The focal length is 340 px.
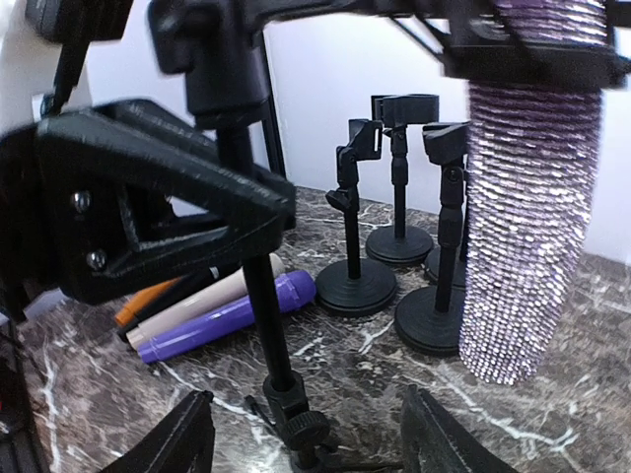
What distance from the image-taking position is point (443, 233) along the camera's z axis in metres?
0.306

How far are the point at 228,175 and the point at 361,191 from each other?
680mm

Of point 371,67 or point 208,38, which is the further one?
point 371,67

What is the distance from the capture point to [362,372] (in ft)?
1.065

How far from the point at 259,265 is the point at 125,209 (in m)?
0.050

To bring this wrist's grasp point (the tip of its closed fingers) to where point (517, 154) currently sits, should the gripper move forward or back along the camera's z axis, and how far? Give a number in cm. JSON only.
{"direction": "back", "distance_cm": 2.3}

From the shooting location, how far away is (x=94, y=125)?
0.082 metres

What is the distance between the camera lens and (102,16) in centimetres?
8.7

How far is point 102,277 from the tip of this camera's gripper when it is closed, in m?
0.079

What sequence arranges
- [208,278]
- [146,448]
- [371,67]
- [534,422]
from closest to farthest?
[146,448] < [534,422] < [208,278] < [371,67]

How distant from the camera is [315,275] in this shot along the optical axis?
0.491m

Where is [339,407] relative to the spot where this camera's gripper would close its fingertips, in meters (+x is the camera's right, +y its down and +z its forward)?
(0.031, 0.109, 0.198)

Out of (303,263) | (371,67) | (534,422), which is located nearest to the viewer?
(534,422)

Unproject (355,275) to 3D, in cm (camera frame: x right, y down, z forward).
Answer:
(6.3, 4.9, 43.2)

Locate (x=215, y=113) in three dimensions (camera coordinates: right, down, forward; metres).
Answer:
(-0.023, -0.031, 0.079)

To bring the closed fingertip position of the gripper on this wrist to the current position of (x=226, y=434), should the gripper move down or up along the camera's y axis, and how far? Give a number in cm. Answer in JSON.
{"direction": "down", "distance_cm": 13.3}

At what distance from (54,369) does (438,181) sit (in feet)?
2.343

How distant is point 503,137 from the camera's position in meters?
0.071

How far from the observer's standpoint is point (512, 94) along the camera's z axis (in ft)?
0.211

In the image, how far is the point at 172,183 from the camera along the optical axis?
0.280 feet

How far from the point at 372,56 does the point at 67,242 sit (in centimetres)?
64.1

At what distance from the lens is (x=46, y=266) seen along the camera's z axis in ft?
0.300

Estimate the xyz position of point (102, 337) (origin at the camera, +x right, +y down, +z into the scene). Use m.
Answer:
(-0.292, 0.143, 0.408)

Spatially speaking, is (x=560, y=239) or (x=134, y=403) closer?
(x=560, y=239)

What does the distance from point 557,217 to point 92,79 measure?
69.8cm

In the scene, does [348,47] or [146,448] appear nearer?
[146,448]

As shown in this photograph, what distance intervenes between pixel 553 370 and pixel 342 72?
639 mm
